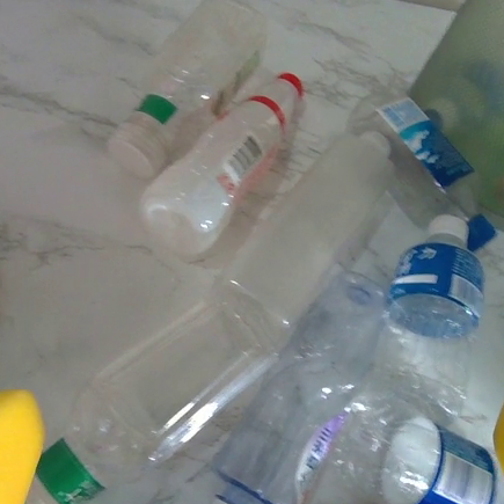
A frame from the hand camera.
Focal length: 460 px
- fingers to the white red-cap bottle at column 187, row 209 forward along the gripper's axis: 19.5 cm.
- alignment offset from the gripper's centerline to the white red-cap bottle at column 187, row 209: 5.2 cm left, 3.0 cm down.
